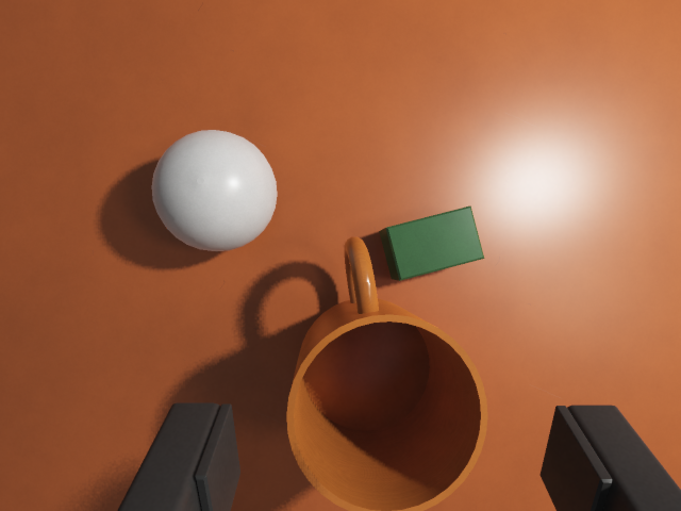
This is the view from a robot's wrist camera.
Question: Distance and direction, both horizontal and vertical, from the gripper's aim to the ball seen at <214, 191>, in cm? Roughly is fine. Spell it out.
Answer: eight centimetres to the left and three centimetres up

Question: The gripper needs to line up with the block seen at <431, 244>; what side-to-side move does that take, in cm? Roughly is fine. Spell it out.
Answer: four centimetres to the right

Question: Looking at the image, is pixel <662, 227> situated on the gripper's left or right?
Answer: right

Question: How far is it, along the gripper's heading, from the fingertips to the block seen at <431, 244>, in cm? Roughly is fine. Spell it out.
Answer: fifteen centimetres

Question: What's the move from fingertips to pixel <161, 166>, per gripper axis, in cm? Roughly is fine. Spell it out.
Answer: eleven centimetres to the left, four centimetres up and fourteen centimetres forward

